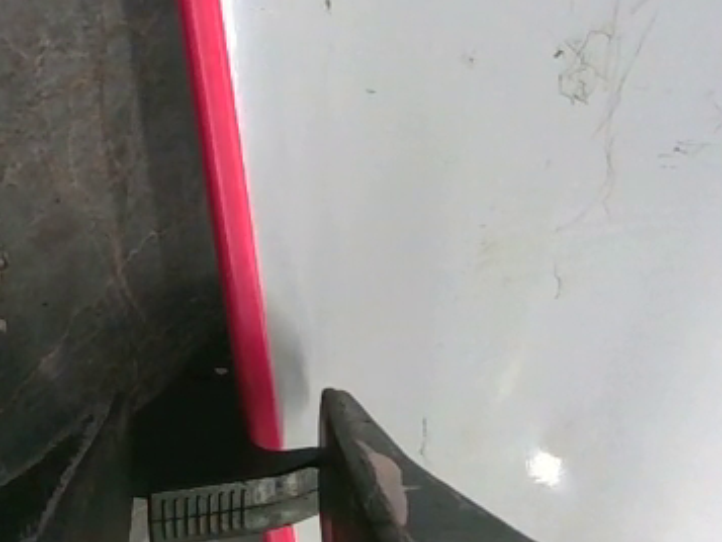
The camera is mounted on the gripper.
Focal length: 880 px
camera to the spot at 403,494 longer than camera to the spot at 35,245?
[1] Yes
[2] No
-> [2] No
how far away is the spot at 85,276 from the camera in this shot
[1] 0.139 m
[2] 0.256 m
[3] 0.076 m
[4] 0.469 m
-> [1] 0.139 m
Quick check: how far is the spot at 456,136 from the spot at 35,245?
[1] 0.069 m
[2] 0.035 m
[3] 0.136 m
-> [1] 0.069 m
